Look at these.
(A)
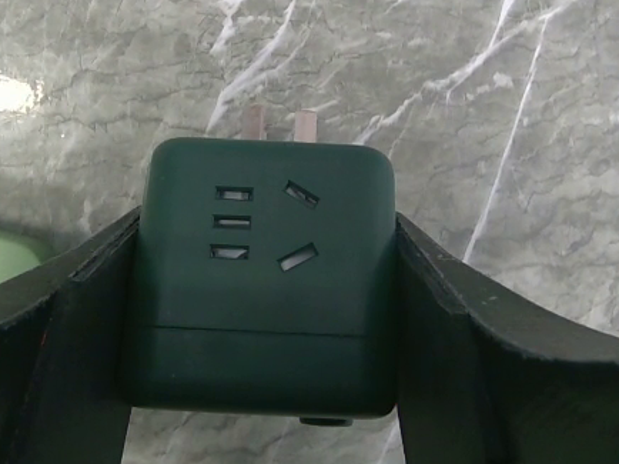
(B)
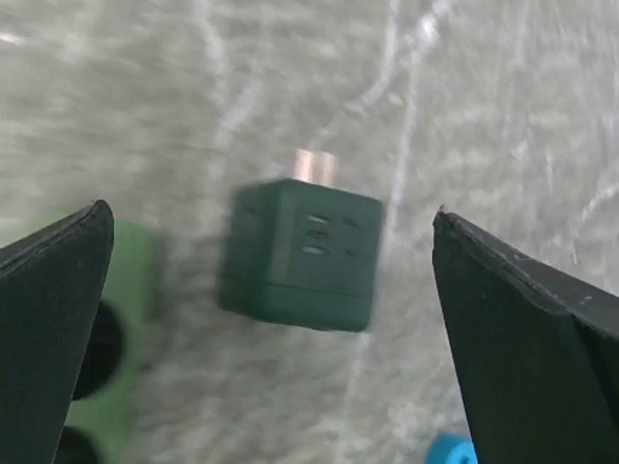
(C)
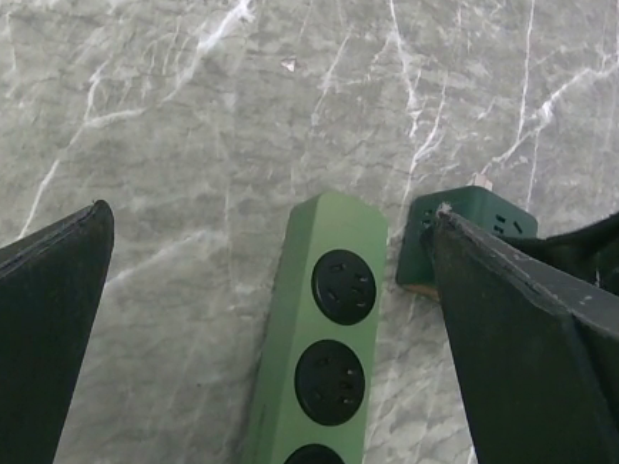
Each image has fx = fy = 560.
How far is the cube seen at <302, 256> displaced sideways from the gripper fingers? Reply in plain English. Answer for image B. Seen from the wrist camera, the cube seen at <302, 256> is offset from the fingertips by 0.009 metres right.
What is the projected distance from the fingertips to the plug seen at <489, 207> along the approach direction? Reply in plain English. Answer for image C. Looking down the gripper's axis, the fingertips are behind the plug seen at <489, 207> by 0.093 metres.
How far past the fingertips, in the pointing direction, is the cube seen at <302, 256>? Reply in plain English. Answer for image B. Moving straight along its axis, the tool tip reaches the level of the cube seen at <302, 256> after 0.029 metres.
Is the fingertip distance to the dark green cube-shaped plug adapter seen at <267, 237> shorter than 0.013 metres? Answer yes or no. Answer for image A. no
